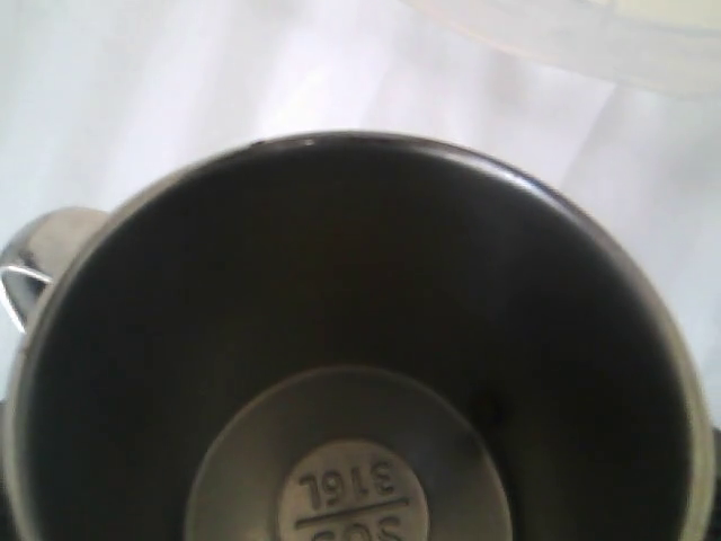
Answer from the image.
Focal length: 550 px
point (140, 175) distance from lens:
53 centimetres
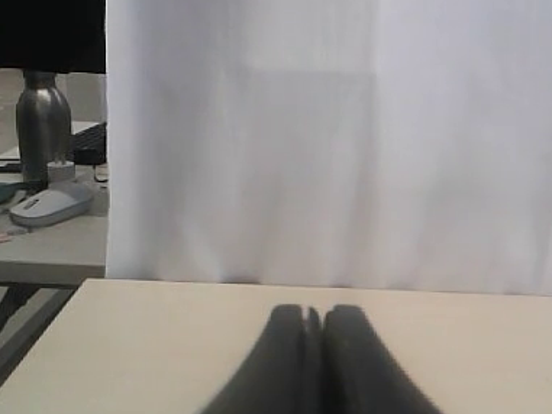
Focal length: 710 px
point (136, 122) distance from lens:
67 centimetres
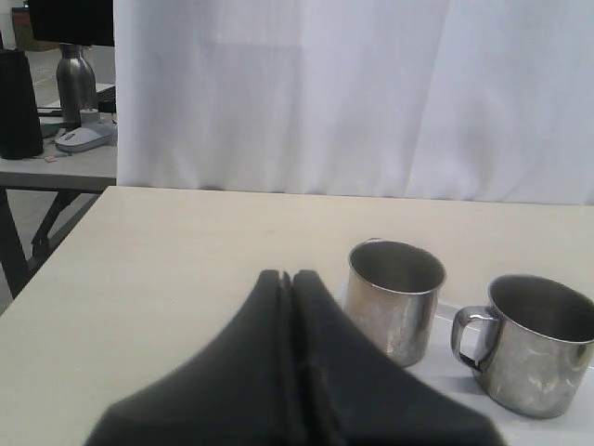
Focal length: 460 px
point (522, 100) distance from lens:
64 centimetres
